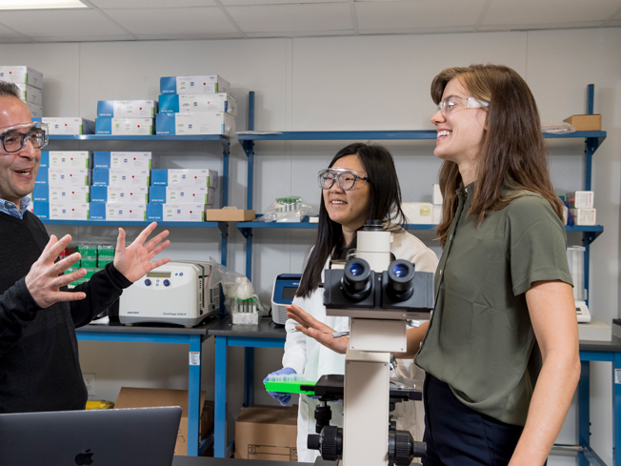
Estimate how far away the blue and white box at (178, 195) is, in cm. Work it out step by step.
Endpoints: (149, 194), (213, 196)
Actual size ≈ 37.8 cm
Size in the image = √((213 − 149)² + (196 − 194)²) = 64 px
Focal length ≈ 590 px
Distance = focal length × actual size ÷ size in the image = 590 × 37.8 ÷ 64 = 348.5 cm
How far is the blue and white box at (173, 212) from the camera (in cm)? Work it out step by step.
Endpoints: (146, 211), (204, 213)
Actual size ≈ 34.1 cm
Size in the image = √((204 − 146)² + (213 − 211)²) = 58 px
Distance = focal length × actual size ÷ size in the image = 590 × 34.1 ÷ 58 = 346.9 cm
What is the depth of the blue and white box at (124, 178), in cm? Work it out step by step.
Endpoints: (92, 176), (150, 178)
Actual size ≈ 34.4 cm
Size in the image = √((150 − 92)² + (178 − 176)²) = 58 px
Distance = focal length × actual size ÷ size in the image = 590 × 34.4 ÷ 58 = 349.9 cm
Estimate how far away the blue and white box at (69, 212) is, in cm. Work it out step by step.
Endpoints: (48, 211), (88, 211)
Actual size ≈ 24.3 cm
Size in the image = 88 − 48 = 40 px
Distance = focal length × actual size ÷ size in the image = 590 × 24.3 ÷ 40 = 358.4 cm
